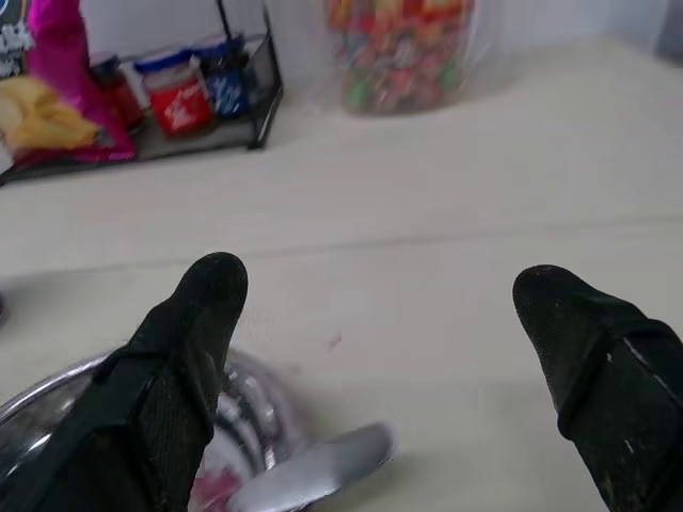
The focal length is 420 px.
Point (132, 267) is how far from the camera?
roughly 27.2 centimetres
What's the depth of point (213, 451) in this frame?
roughly 14.9 centimetres
How distant is point (312, 478) from point (32, 137)?
roughly 44.0 centimetres
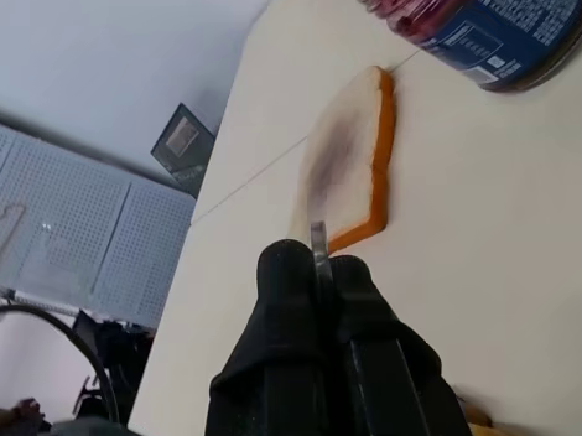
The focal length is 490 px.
Point (566, 72) is how far from the camera?
roughly 19.8 centimetres
What's the depth of point (282, 265) in this frame?
roughly 8.9 centimetres
How distant is point (426, 1) from point (531, 416)?
roughly 14.7 centimetres
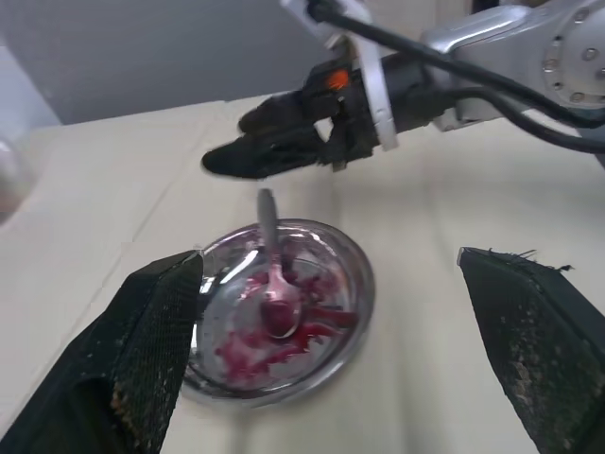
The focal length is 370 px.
Point (588, 104) is how far from the camera?
roughly 18.4 centimetres
What's the depth of point (494, 59) in this frame?
roughly 18.8 centimetres
How distant is point (588, 104) from point (489, 290)?
roughly 15.8 centimetres
